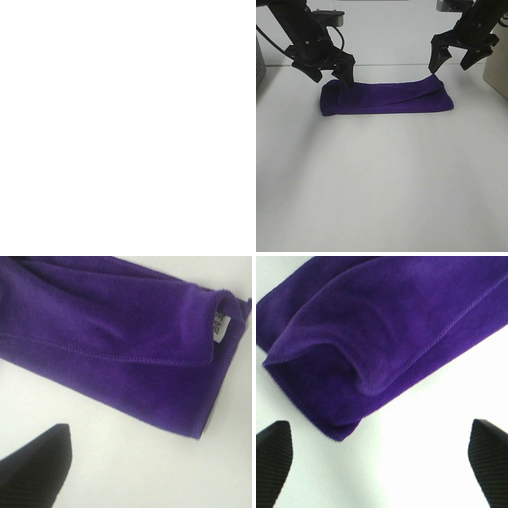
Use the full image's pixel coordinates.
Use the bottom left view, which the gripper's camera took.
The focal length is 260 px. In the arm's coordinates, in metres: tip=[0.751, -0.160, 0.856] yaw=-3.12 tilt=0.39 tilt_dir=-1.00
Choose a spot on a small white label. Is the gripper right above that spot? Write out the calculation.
Small white label: pixel (221, 327)
Spot straight below the gripper: (185, 404)
Offset right in the picture: about 0.028 m
Offset up in the picture: about 0.065 m
Picture right, in the arm's axes = (cos(yaw), sin(yaw)) = (cos(-3.12), sin(-3.12)) = (-1.000, -0.022)
Picture up, in the arm's axes = (-sin(yaw), cos(yaw)) = (0.022, -1.000)
Move = offset right * picture right + offset up * picture up = 0.028 * (-1.000, -0.022) + 0.065 * (0.022, -1.000) = (-0.027, -0.066) m
New position = tip + move = (0.751, -0.160) + (-0.027, -0.066) = (0.724, -0.226) m
Length of the move = sqrt((-0.027)^2 + (-0.066)^2) = 0.071 m
Lined up (within 0.02 m)? 0.071 >= 0.02, so no
